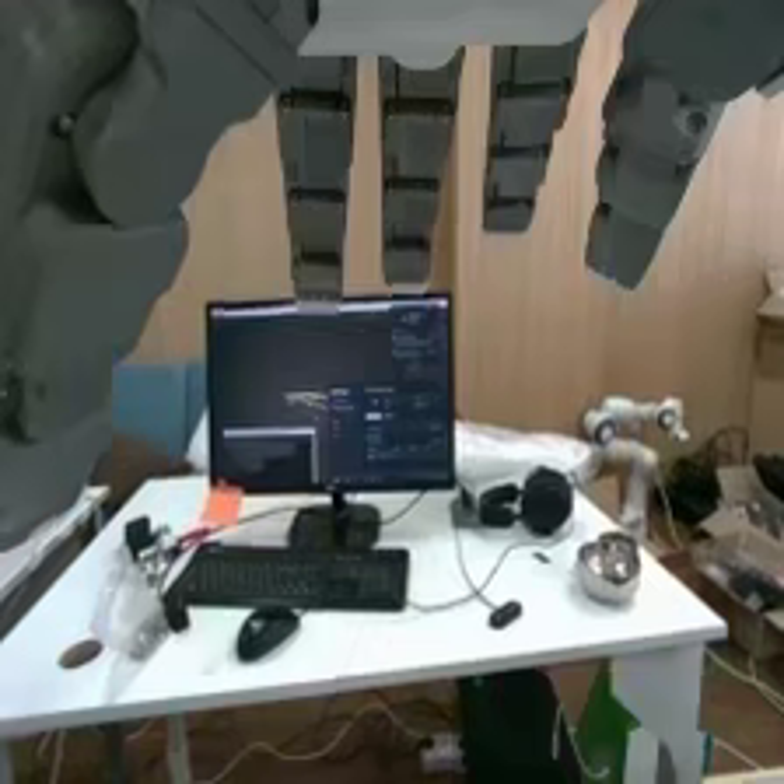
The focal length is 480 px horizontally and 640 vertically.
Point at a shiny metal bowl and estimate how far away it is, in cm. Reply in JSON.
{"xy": [607, 568], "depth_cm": 85.6}
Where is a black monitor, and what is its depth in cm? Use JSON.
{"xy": [351, 397], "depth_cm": 104.7}
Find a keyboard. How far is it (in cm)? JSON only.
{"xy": [218, 575], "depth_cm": 91.6}
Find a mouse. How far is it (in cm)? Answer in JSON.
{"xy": [264, 631], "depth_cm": 75.1}
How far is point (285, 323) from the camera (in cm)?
104.6
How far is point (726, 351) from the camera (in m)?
2.978
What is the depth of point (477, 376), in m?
2.660
